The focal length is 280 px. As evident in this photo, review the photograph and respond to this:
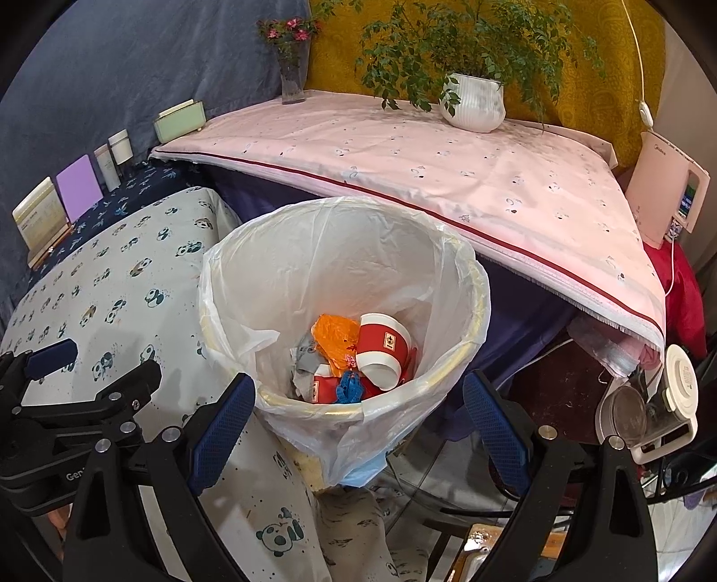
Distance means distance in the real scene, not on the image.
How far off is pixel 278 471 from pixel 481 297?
200 mm

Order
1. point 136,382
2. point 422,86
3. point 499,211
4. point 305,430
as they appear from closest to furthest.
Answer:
point 136,382 < point 305,430 < point 499,211 < point 422,86

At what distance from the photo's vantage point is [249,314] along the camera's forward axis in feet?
0.946

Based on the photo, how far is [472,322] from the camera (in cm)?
19.2

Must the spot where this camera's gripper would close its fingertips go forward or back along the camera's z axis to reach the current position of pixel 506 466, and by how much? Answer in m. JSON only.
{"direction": "back", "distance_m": 0.063}

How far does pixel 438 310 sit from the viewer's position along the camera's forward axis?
0.898 ft

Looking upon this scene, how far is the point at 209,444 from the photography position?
2.55 inches

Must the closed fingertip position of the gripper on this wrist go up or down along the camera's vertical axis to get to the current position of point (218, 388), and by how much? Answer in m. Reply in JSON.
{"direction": "down", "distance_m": 0.026}

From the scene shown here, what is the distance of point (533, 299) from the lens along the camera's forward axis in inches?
16.22

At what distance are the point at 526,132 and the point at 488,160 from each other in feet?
1.299

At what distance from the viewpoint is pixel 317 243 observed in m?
0.334

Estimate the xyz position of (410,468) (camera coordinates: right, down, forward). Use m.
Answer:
(0.156, 0.522, 0.743)

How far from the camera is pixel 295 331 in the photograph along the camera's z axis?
400 mm

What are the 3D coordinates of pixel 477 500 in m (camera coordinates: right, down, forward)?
(0.365, 0.622, 0.645)

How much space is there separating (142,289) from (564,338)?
659 millimetres

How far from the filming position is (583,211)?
28.0cm

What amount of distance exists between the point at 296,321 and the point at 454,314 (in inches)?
9.20

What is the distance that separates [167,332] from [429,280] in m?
0.272

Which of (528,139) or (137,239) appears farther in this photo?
(528,139)

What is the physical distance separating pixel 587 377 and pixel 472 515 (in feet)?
1.640

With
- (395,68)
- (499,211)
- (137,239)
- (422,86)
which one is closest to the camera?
(499,211)

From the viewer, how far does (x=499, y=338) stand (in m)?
0.529

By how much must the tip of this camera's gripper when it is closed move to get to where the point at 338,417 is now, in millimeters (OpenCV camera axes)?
(-14, 29, 19)

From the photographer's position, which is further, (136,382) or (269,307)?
(269,307)

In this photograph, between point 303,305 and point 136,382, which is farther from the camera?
point 303,305

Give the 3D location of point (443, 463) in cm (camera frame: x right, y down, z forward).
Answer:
(26.3, 51.4, 74.7)

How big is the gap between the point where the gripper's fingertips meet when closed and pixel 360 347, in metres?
0.198
